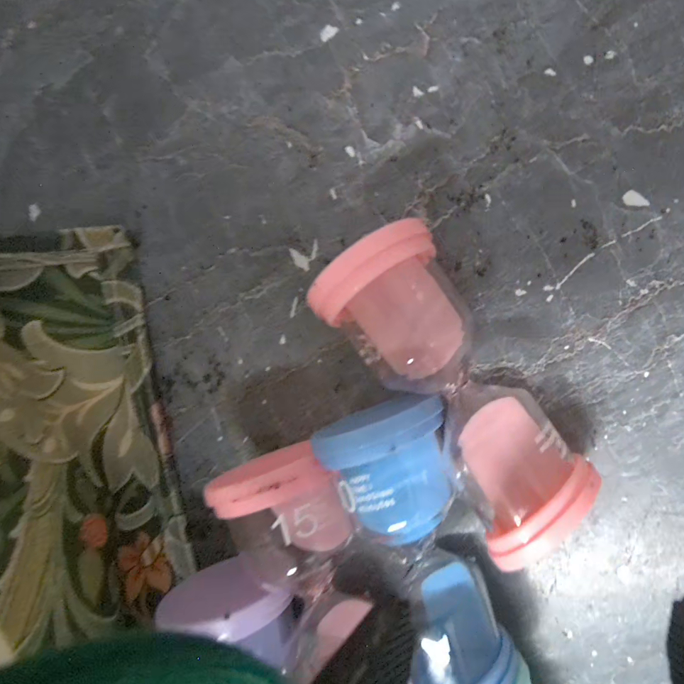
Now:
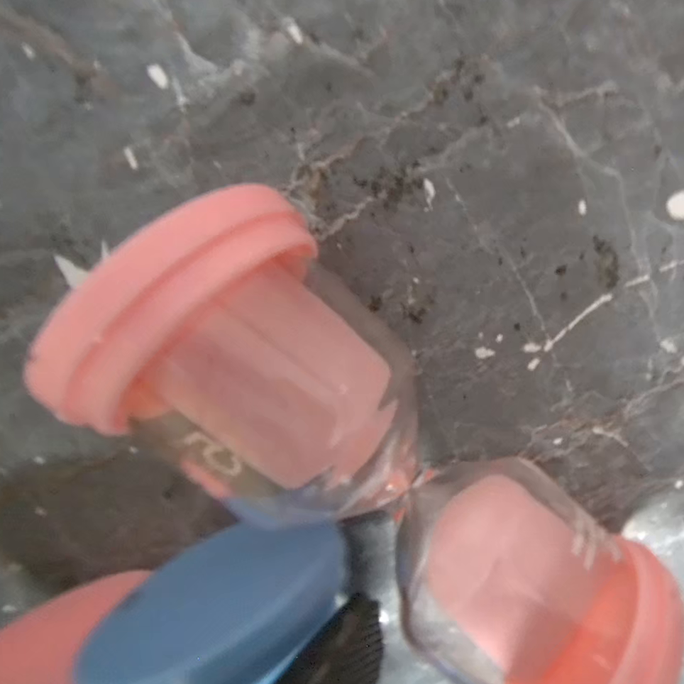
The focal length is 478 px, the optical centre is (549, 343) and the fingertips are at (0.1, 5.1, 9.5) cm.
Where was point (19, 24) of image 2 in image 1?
[286, 132]
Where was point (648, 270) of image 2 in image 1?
[615, 237]
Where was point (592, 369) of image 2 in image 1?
[585, 300]
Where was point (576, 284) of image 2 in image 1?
[572, 247]
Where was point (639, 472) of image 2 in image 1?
[620, 367]
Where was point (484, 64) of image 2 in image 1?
[516, 131]
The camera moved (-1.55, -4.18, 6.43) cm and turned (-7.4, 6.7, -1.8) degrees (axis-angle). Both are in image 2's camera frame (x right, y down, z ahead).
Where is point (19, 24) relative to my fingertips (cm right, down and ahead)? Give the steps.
In image 1: (286, 132)
Lens distortion: small
Corrected for the turn = (286, 132) rotated by (7.4, -6.7, 1.8) degrees = (193, 22)
Shift in x = 193 - 19 = 174 px
Pixels from centre = 193 - 549 = -356 px
Depth = (focal length * move right - pixels from centre * move ahead) / shift = (478 * (-1.55) - (-356) * 6.43) / 174 = (-740.9 - (-2289.08)) / 174 = 1548.18 / 174 = 8.9 cm
Right of the camera ~ -9.9 cm
Down from the camera ~ -5.6 cm
From the fingertips = (right, down, depth) - fingertips = (-9.9, -5.6, 8.9) - (0.1, 5.1, 9.5) = (-10.0, -10.7, -0.6) cm
Is that point where the fingertips would close? no
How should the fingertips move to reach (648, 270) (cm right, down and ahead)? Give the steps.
In image 1: (615, 237)
Lens distortion: small
Corrected for the turn = (615, 237) rotated by (7.4, -6.7, 1.8) degrees = (564, 173)
Shift in y = 173 - 270 = -97 px
Pixels from centre = 173 - 343 = -170 px
Depth = (focal length * move down - pixels from centre * move ahead) / shift = (478 * (-4.18) - (-170) * 6.43) / (-97) = (-1998.04 - (-1093.1)) / (-97) = -904.94 / (-97) = 9.3 cm
Right of the camera = (x - centre x) * depth / focal length = (648 - 549) * 9.3 / 478 = 1.9 cm
Down from the camera = (y - centre y) * depth / focal length = (270 - 343) * 9.3 / 478 = -1.4 cm
From the fingertips = (right, down, depth) - fingertips = (1.9, -1.4, 9.3) - (0.1, 5.1, 9.5) = (1.8, -6.5, -0.2) cm
Is that point where the fingertips would close? no
